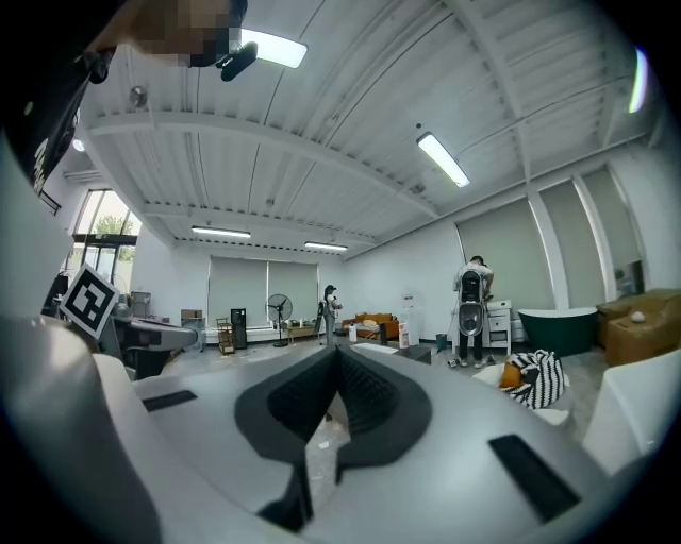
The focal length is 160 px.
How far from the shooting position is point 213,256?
3.825 meters

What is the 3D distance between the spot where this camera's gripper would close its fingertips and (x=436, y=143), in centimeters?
192.0

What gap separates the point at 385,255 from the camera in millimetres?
4334

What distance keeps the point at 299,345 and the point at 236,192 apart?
3.637 m

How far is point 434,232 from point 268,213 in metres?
3.499

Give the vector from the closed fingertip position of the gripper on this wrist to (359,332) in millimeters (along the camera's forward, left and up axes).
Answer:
(4089, -474, -1694)

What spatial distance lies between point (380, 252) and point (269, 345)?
3.989 meters

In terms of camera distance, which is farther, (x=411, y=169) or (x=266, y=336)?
(x=266, y=336)

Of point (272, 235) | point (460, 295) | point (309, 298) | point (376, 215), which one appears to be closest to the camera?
point (460, 295)

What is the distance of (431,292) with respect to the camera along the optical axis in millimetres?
3209

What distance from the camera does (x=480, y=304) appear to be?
5.545 feet

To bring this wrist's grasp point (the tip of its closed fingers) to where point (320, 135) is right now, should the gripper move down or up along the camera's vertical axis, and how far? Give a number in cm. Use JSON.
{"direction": "up", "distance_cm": 148.6}

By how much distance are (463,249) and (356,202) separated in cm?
232.6

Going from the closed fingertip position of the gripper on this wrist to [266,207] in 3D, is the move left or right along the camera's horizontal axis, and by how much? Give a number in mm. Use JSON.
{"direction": "left", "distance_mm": 1365}

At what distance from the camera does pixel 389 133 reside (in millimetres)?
1403

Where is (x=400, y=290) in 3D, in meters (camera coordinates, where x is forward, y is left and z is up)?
(3.873, -1.478, -0.556)

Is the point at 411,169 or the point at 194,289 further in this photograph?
the point at 194,289

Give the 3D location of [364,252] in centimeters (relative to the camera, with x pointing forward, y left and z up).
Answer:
(502.6, -71.1, 52.2)

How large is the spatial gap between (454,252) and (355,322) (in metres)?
3.287

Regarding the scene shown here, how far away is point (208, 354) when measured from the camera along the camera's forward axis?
2.653m

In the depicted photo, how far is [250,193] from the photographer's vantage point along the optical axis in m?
2.194

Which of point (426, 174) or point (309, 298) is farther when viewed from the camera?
point (309, 298)

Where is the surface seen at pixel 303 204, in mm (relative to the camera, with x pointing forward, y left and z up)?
(2685, 682, 1145)

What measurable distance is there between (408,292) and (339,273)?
9.223 ft

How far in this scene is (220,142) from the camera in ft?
4.020

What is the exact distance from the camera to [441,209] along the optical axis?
287.0 cm

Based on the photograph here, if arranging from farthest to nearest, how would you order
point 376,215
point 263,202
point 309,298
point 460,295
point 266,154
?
point 309,298 > point 376,215 > point 263,202 > point 460,295 > point 266,154
